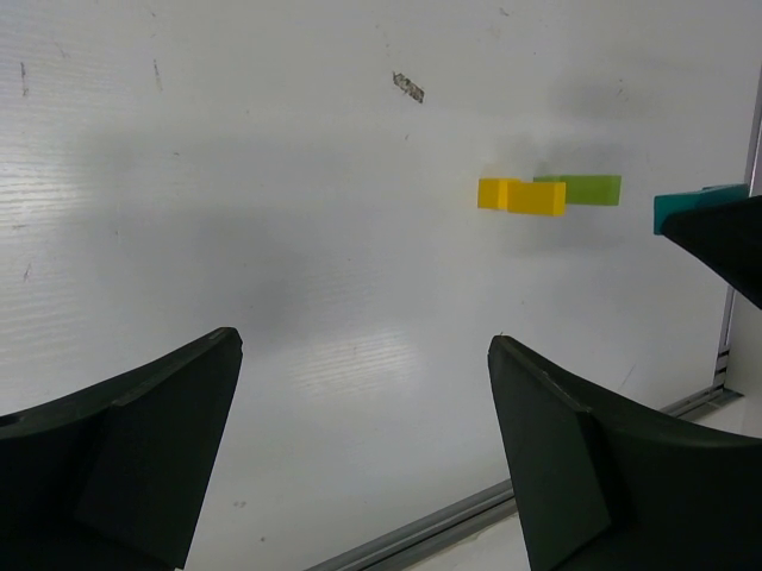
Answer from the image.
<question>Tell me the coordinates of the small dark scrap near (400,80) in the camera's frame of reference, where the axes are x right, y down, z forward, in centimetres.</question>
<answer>1.5, -15.7, 34.8</answer>
